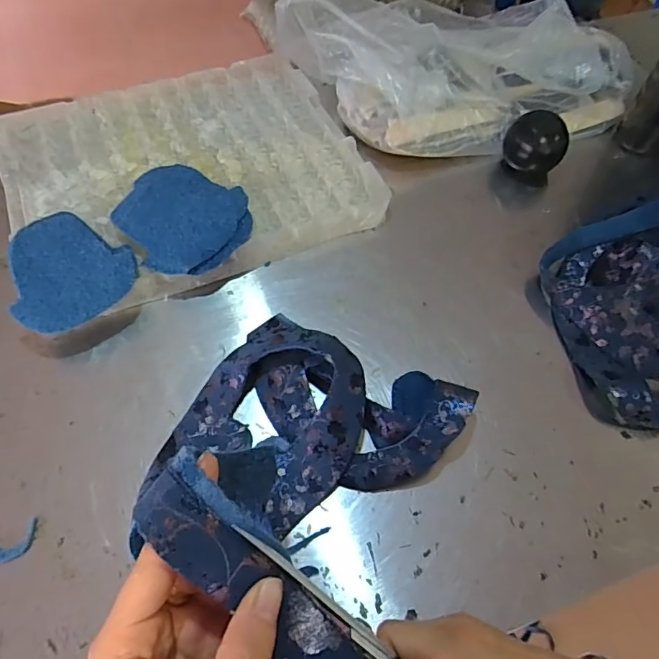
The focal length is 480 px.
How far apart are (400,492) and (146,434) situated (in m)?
0.25

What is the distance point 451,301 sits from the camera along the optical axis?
562 millimetres

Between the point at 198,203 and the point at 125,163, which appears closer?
the point at 198,203

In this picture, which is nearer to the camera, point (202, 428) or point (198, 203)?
point (202, 428)

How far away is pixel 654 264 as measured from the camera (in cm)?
52.5

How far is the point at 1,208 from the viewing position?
629mm

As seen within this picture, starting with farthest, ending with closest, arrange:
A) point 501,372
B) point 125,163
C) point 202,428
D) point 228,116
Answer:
1. point 228,116
2. point 125,163
3. point 501,372
4. point 202,428

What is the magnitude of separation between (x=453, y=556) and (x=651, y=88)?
0.69 meters

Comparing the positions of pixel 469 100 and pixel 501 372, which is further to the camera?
pixel 469 100

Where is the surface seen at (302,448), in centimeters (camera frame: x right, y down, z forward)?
(-2.5, 11.3, 45.4)

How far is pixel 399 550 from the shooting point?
16.56 inches

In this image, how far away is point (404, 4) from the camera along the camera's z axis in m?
0.82

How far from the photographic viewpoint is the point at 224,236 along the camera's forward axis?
563mm

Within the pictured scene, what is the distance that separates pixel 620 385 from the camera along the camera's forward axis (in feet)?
1.59

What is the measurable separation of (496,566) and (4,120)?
33.10 inches

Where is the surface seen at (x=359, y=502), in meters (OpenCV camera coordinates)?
(0.028, 0.160, 0.439)

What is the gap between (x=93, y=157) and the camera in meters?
0.66

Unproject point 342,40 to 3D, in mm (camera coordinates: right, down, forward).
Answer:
(18, -409, 684)

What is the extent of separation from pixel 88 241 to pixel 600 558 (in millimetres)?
617

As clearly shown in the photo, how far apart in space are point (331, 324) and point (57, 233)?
33.8 cm

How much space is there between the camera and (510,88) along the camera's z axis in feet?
2.46

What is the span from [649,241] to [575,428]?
9.42 inches

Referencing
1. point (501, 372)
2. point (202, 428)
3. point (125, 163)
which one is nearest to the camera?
point (202, 428)
